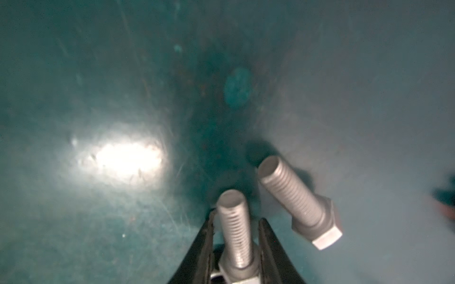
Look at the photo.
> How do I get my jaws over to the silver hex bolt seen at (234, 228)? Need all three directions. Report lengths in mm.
To bring the fingertips to the silver hex bolt seen at (234, 228), the gripper must move 1 mm to the right, 11 mm up and 8 mm back.
